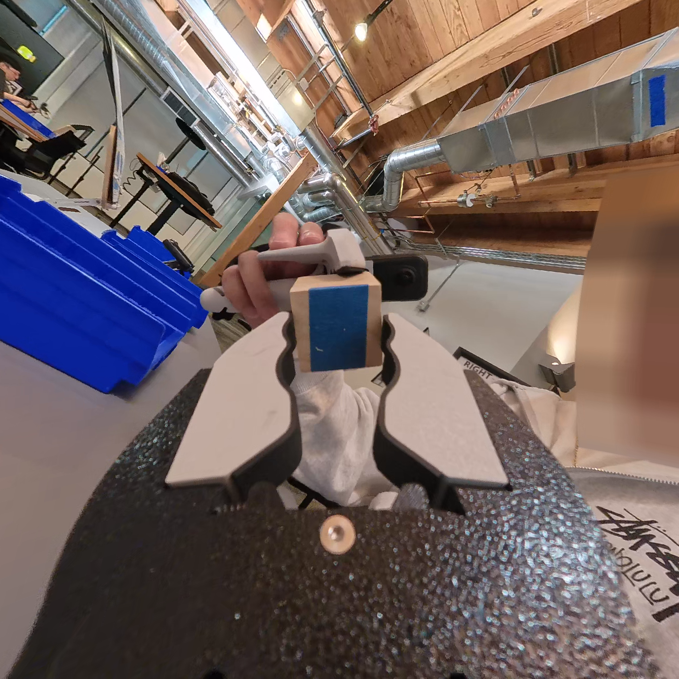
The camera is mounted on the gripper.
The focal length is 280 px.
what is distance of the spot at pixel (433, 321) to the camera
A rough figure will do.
3.5 meters

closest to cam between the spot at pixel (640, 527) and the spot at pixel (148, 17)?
The spot at pixel (640, 527)

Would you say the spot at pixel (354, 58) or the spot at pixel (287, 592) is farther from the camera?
The spot at pixel (354, 58)

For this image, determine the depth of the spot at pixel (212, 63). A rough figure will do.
4.1 meters

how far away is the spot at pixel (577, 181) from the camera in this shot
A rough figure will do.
2.3 meters

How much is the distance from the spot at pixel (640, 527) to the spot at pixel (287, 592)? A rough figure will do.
0.4 meters

